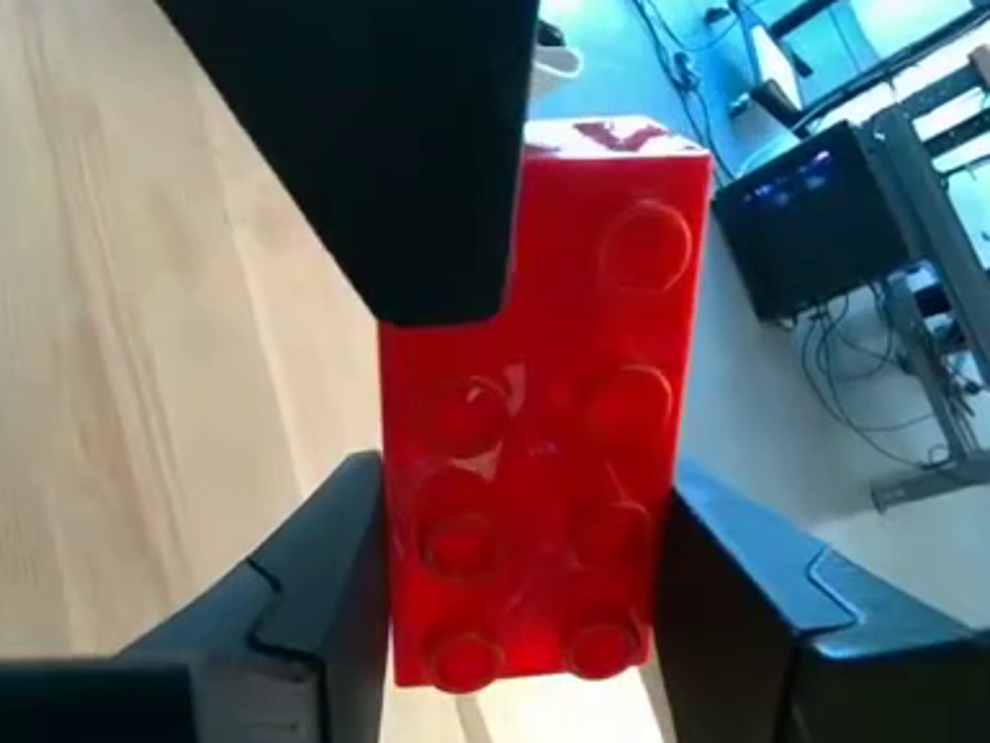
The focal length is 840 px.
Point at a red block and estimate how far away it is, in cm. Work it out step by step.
Position in the image: (531, 397)
Edges: (489, 683), (563, 122)
Apparent size = √((563 − 489)² + (683 − 122)²) = 566 px
Physical size ≈ 6.3 cm
Depth = focal length × physical size ÷ apparent size = 840 × 6.3 ÷ 566 = 9.3 cm
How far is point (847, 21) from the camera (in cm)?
389.2
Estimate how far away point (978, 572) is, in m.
3.272
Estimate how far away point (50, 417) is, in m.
0.258
